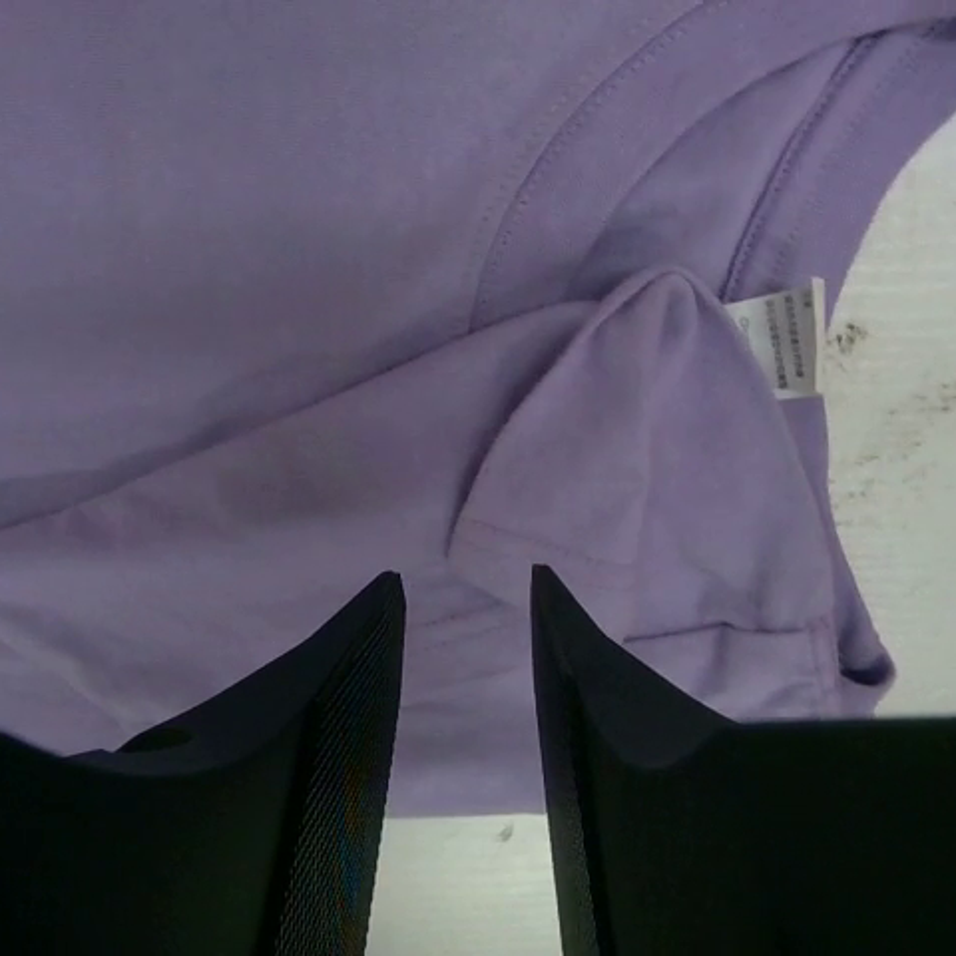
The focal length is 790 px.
Would the centre of the photo get closer to the lavender t-shirt at (x=255, y=307) if the lavender t-shirt at (x=255, y=307) were nudged slightly rightward? Yes
Suppose the image is mirrored so that its left and right trade places. Is the lavender t-shirt at (x=255, y=307) then on the left or right side? Right
